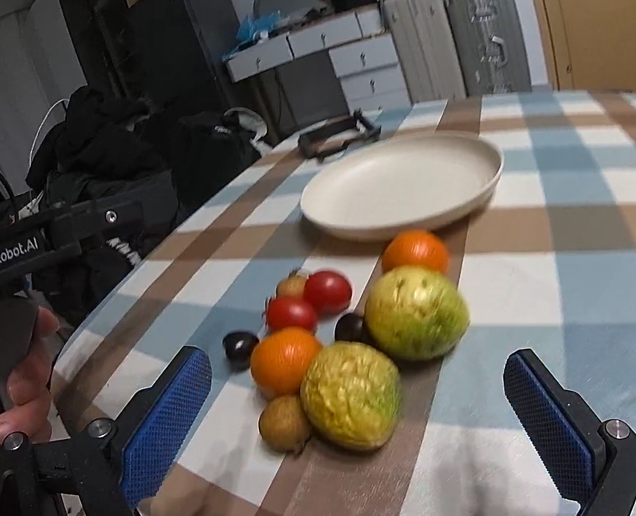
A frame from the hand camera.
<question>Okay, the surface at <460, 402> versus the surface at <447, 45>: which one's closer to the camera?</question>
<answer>The surface at <460, 402></answer>
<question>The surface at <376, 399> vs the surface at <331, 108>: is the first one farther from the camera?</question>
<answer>No</answer>
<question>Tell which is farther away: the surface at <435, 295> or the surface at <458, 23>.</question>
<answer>The surface at <458, 23></answer>
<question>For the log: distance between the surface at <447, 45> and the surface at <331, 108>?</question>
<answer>Around 1.048 m</answer>
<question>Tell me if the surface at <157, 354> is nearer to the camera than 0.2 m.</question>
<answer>No</answer>
